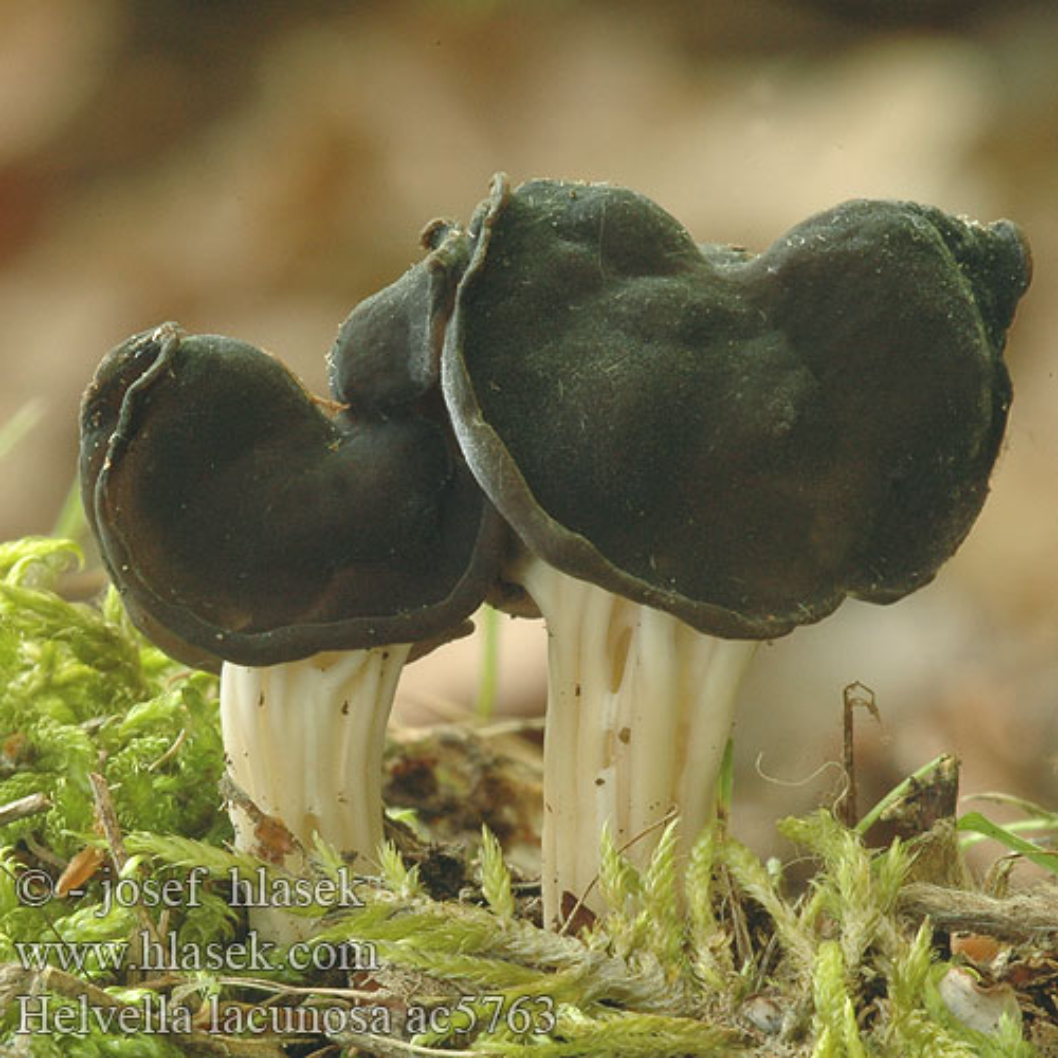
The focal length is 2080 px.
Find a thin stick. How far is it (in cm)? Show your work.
Position in the image: (119, 855)
Endpoints: (94, 773), (140, 961)
Size in the image = sqrt((140 - 94)^2 + (961 - 773)^2) = 194 px
True size ≈ 1.4 cm
Depth = focal length * true size / size in the image = 2080 * 1.4 / 194 = 15.0 cm
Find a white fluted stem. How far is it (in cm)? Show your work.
Position in the image: (627, 726)
Endpoints: (597, 908), (635, 604)
Size in the image = sqrt((635 - 597)^2 + (908 - 604)^2) = 306 px
True size ≈ 2.3 cm
Depth = focal length * true size / size in the image = 2080 * 2.3 / 306 = 15.6 cm
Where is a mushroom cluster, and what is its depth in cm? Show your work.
Position in the image: (559, 483)
Endpoints: (128, 604), (997, 362)
Size in the image = sqrt((997 - 128)^2 + (604 - 362)^2) = 902 px
True size ≈ 6.3 cm
Depth = focal length * true size / size in the image = 2080 * 6.3 / 902 = 14.5 cm
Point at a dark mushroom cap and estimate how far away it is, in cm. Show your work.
Position in the image: (731, 396)
Endpoints: (443, 375), (1001, 422)
Size in the image = sqrt((1001 - 443)^2 + (422 - 375)^2) = 560 px
True size ≈ 3.8 cm
Depth = focal length * true size / size in the image = 2080 * 3.8 / 560 = 14.1 cm
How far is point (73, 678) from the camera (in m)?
0.187
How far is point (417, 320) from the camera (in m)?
0.146
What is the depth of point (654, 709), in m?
0.151
